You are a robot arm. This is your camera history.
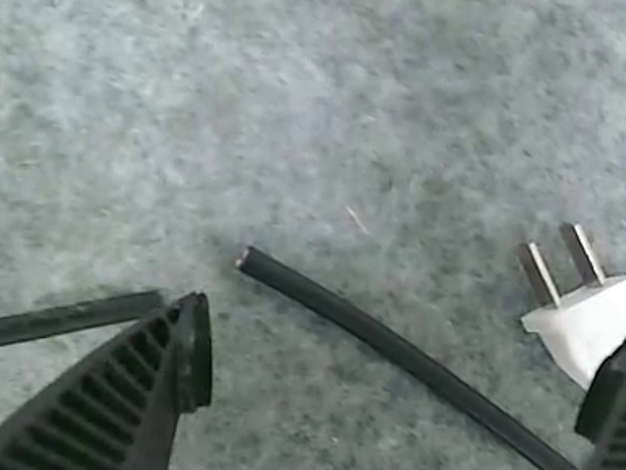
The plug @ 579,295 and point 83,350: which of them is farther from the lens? the plug @ 579,295
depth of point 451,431 ~16.3 cm
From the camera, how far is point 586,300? ~16.3 cm
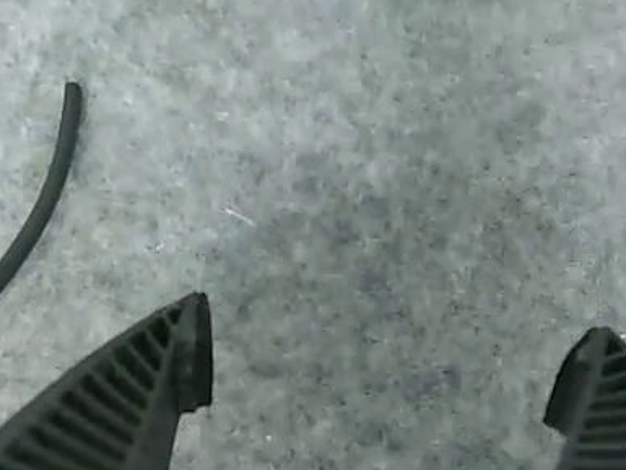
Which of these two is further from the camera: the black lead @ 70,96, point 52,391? the black lead @ 70,96
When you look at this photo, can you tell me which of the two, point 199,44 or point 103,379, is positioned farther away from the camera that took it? point 199,44
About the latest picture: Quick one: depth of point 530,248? ~16.8 cm
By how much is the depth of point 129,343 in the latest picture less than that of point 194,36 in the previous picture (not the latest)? 5.0 cm
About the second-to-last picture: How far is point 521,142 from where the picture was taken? ~17.7 cm
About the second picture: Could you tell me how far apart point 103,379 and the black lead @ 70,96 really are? ~8.0 cm
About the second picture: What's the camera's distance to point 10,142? ~15.7 cm
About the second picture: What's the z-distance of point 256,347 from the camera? ~15.8 cm
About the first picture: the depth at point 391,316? ~16.3 cm
